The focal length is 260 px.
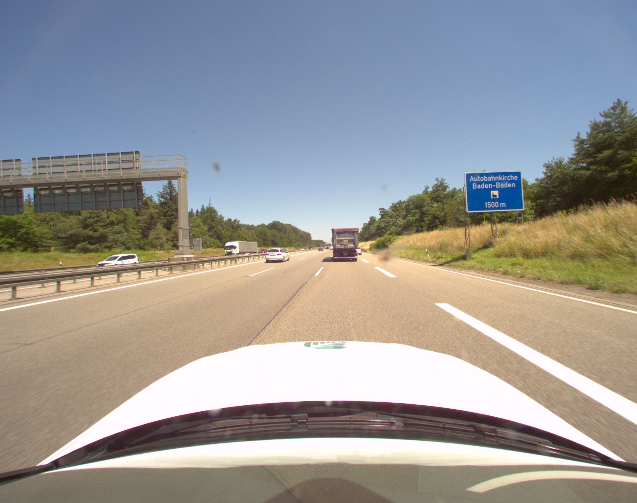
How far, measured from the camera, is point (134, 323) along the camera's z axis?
5643 millimetres

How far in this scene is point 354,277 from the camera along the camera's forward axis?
12867 mm

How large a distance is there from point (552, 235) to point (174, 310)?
16425 mm

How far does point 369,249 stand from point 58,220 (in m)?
61.1

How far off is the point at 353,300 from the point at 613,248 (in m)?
10.1

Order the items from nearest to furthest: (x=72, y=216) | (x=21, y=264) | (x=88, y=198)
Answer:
(x=88, y=198) < (x=21, y=264) < (x=72, y=216)

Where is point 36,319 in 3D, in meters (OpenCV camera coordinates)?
(-6.46, 1.55, 6.12)

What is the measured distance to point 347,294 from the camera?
8311 mm

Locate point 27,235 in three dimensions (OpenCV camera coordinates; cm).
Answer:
(-4523, -254, 4109)

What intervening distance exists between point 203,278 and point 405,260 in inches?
772

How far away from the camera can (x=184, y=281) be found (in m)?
12.9

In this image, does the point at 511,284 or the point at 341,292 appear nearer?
the point at 341,292

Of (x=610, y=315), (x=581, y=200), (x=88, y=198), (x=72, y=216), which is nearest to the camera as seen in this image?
(x=610, y=315)

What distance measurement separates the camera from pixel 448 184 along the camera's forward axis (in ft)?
227

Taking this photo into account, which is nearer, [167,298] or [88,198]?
[167,298]

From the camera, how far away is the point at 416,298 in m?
7.53

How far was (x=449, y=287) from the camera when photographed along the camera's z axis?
9274 mm

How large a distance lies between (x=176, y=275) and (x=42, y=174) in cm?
1732

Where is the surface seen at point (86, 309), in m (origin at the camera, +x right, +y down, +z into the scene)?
(-6.17, 1.53, 7.07)

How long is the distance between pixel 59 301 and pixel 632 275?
56.8 feet

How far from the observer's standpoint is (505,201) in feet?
57.0

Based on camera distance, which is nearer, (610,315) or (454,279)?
(610,315)

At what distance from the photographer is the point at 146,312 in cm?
672
